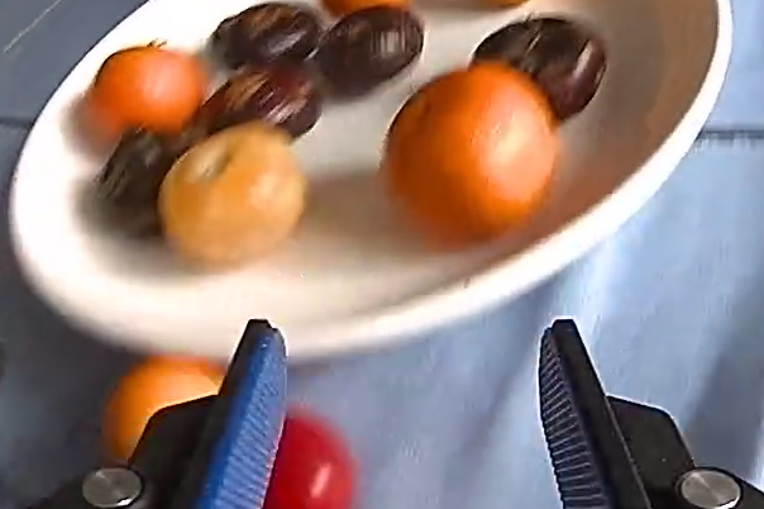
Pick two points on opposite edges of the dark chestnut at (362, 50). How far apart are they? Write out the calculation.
Physical size: about 4.0 cm
Edges: (323, 75), (417, 17)
Size in pixels = sqrt((417 - 323)^2 + (75 - 17)^2) = 110 px
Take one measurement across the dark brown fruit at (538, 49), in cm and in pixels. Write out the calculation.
Physical size: about 3.5 cm
Edges: (507, 27), (596, 90)
Size in pixels = sqrt((596 - 507)^2 + (90 - 27)^2) = 109 px
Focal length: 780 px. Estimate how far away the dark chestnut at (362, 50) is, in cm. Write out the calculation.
Distance from the camera = focal length * physical size / size in pixels = 780 * 4.0 / 110 = 28.4 cm
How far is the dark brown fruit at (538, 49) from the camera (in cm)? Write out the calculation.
Distance from the camera = focal length * physical size / size in pixels = 780 * 3.5 / 109 = 25.0 cm
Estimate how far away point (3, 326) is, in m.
0.258
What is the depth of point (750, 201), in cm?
20.7
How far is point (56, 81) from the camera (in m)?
0.399
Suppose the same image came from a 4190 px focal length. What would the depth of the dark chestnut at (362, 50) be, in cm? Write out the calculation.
Distance from the camera = focal length * physical size / size in pixels = 4190 * 4.0 / 110 = 152.4 cm
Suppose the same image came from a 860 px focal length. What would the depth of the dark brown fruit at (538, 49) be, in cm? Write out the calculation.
Distance from the camera = focal length * physical size / size in pixels = 860 * 3.5 / 109 = 27.6 cm
